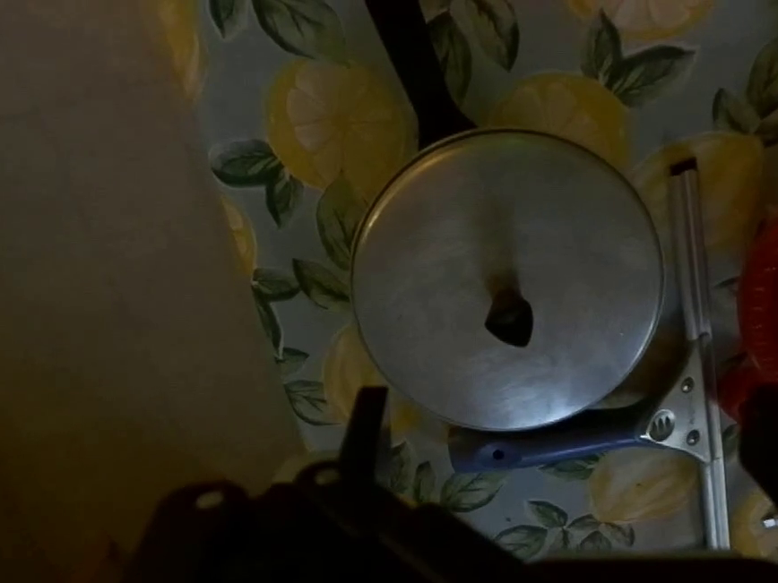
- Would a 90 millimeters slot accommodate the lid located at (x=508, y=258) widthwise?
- no
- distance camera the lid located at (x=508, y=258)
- 316 millimeters
